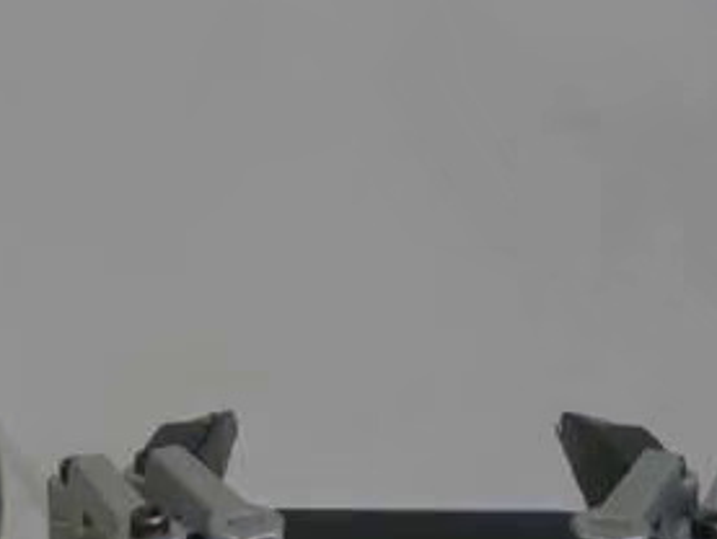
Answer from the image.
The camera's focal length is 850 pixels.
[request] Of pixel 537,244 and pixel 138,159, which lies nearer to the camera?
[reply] pixel 537,244
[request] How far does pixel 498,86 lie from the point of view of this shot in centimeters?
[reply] 41.8
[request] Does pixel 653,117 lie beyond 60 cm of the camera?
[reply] No.
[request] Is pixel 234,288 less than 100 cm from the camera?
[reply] Yes.
